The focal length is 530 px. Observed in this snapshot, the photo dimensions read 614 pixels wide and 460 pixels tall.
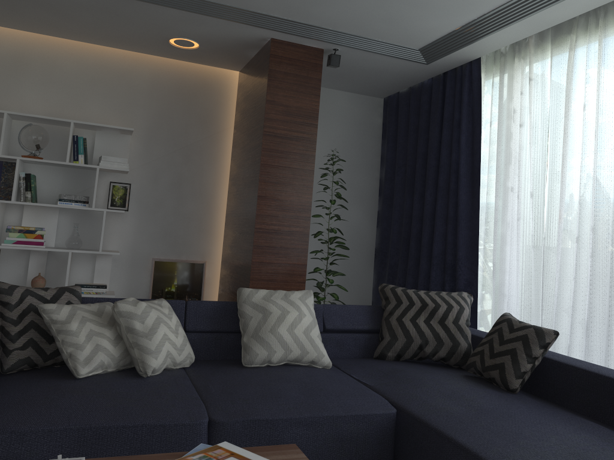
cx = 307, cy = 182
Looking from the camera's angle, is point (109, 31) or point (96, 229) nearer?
point (109, 31)

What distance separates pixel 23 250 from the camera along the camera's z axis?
450 cm

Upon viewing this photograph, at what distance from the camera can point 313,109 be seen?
14.1 feet

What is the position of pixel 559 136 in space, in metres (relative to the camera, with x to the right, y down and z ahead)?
(1.70, -0.31, 3.57)

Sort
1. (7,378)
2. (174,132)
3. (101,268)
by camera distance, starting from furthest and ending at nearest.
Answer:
(174,132)
(101,268)
(7,378)

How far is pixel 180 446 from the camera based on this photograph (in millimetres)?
1951

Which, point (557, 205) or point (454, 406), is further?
point (557, 205)

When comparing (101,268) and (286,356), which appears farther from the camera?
(101,268)

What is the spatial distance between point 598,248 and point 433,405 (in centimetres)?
159

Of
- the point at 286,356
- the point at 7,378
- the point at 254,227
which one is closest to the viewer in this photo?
the point at 7,378

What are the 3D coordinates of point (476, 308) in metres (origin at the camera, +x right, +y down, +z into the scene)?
(1.31, 0.97, 4.07)

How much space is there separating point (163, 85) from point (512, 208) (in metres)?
3.28

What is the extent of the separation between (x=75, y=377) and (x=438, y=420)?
5.08 feet

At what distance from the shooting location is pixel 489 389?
2.62 metres

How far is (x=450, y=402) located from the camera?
7.73ft

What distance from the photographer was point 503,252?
12.9 feet

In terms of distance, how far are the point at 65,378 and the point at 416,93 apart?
3.96 metres

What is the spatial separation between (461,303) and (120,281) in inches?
120

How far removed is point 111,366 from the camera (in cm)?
240

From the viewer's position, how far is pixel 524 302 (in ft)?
12.1

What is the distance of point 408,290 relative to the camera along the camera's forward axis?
3329mm

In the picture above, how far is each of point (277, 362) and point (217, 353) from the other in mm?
375

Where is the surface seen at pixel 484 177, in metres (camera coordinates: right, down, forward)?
(1.42, -0.04, 4.24)
